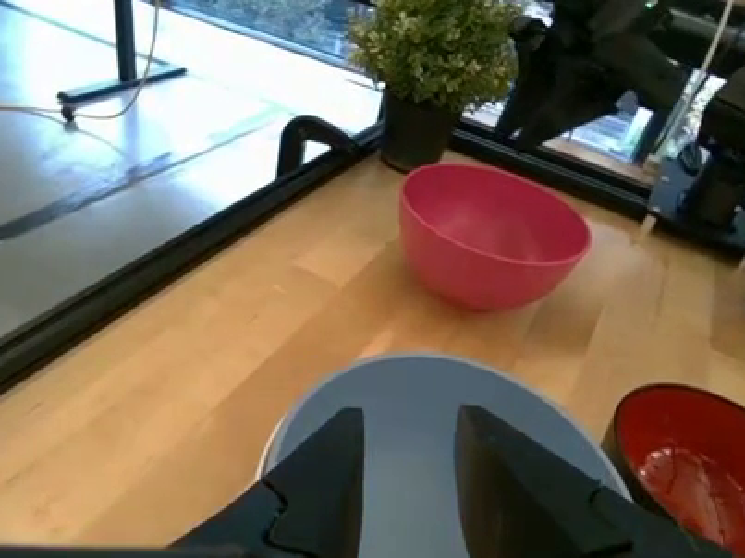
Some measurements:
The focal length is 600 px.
Operator: To reach the glossy dark red bowl @ (714,470), does the pink bowl @ (492,235) need to go left or right, judging by the image?
Robot: Right
Operator: Does the pink bowl @ (492,235) span more than 0.3 m in width?
Robot: No
Operator: Moving the glossy dark red bowl @ (714,470) toward the pink bowl @ (492,235): up or down, as seen in the picture?
Robot: Up
Operator: Seen from the camera, does the pink bowl @ (492,235) appear closer or farther than the glossy dark red bowl @ (714,470)?
Robot: Farther
